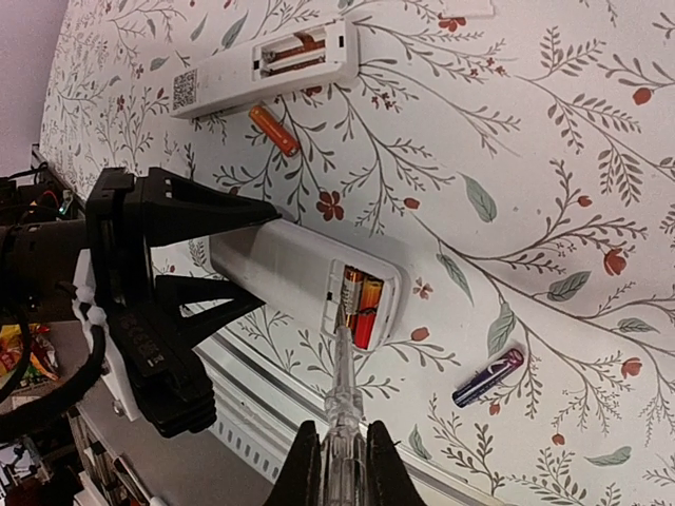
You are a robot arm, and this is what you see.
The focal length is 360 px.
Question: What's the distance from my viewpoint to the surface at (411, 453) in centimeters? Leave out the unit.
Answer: 20.3

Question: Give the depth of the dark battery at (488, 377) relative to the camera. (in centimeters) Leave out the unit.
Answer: 16.3

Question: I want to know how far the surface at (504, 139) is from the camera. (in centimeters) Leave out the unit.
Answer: 15.2

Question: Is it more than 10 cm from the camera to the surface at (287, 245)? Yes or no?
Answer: yes

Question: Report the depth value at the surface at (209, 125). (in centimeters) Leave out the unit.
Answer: 24.4

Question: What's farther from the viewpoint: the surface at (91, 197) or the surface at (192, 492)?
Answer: surface at (192, 492)

